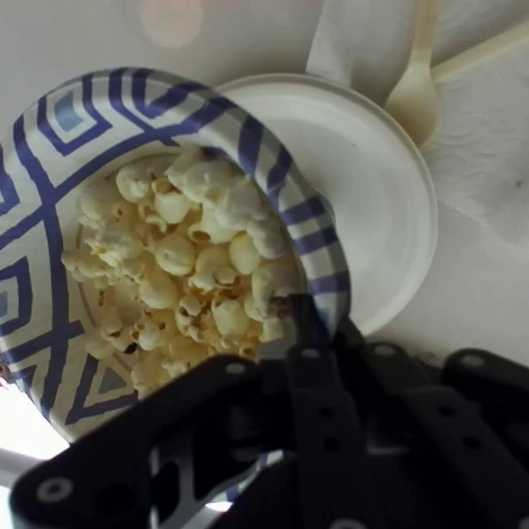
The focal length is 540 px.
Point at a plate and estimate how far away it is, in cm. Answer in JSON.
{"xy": [384, 198], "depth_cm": 38.8}
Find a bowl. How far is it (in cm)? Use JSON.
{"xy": [20, 294], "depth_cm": 21.9}
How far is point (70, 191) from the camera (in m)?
0.209
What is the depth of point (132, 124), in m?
0.172
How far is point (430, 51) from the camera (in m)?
0.333
